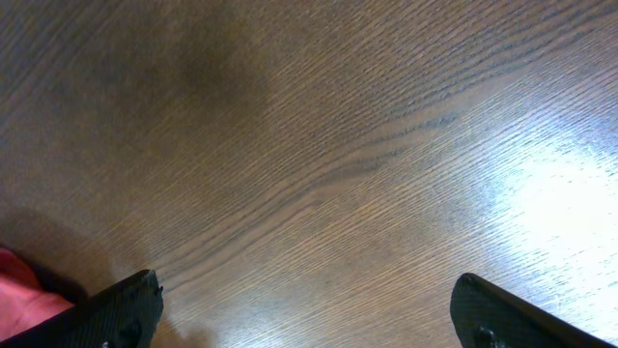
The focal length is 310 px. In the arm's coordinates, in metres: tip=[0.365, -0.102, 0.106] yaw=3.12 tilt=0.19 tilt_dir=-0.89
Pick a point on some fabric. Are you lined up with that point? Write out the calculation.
Fabric: pixel (29, 304)
Going straight down, the gripper lands at: (328, 178)
Error right in the image ~ -0.242 m
Error up in the image ~ -0.116 m
Image right, in the arm's axes = (cos(yaw), sin(yaw)) = (cos(3.12), sin(3.12)) = (-1.000, 0.022)
Image up, in the arm's axes = (-sin(yaw), cos(yaw)) = (-0.022, -1.000)
Move = error right * image right + error up * image up = -0.242 * (-1.000, 0.022) + (-0.116) * (-0.022, -1.000) = (0.245, 0.111) m
Goal = tip + move = (0.365, -0.102) + (0.245, 0.111) = (0.610, 0.009) m
Length of the move = sqrt(0.245**2 + 0.111**2) = 0.269 m
Lined up (within 0.02 m)? 0.269 >= 0.02, so no
